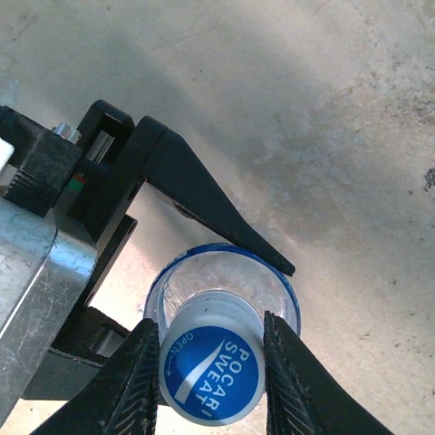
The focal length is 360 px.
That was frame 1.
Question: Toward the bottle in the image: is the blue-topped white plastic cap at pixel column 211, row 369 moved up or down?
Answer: up

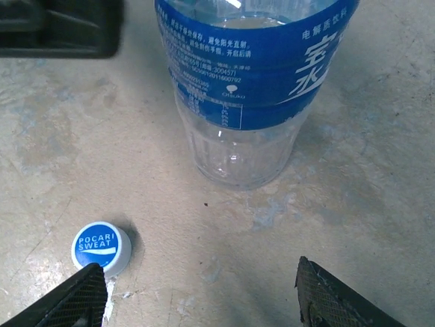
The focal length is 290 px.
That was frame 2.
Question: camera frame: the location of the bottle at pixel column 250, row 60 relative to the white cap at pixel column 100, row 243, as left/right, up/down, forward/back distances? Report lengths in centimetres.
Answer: 6.7 cm to the right; 6.9 cm up; 7.6 cm back

